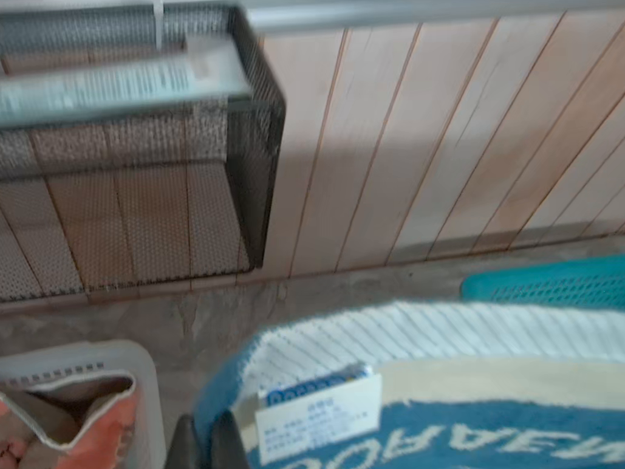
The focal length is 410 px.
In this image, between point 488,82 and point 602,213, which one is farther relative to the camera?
point 602,213

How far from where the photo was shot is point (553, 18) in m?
0.429

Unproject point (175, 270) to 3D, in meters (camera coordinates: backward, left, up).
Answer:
(-0.510, 0.179, -0.045)

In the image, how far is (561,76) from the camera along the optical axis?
0.491 meters

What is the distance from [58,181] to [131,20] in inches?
7.91

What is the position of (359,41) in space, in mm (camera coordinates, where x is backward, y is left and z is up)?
(-368, -37, 158)

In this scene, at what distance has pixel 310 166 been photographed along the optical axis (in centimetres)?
46.0

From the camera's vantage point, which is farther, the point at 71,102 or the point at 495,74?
the point at 495,74

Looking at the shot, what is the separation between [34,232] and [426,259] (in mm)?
531

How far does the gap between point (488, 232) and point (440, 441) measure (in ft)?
1.942

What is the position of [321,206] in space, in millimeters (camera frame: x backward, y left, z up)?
(-515, -5, 33)

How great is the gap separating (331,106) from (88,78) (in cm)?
25.6

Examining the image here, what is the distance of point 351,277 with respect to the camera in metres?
0.612

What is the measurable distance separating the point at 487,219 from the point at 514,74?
0.231 m

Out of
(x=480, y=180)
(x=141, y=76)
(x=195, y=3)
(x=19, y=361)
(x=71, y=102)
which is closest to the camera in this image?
(x=71, y=102)

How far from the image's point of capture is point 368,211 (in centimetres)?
55.3

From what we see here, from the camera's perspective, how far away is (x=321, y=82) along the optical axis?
0.384 metres

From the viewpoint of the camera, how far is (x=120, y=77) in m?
0.200

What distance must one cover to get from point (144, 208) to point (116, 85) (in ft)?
0.782

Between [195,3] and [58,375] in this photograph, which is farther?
[58,375]

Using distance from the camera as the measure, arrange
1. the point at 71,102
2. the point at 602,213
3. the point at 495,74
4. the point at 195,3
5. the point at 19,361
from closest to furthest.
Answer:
the point at 71,102 → the point at 195,3 → the point at 19,361 → the point at 495,74 → the point at 602,213

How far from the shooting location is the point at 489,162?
22.01 inches

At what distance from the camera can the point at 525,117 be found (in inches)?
20.47
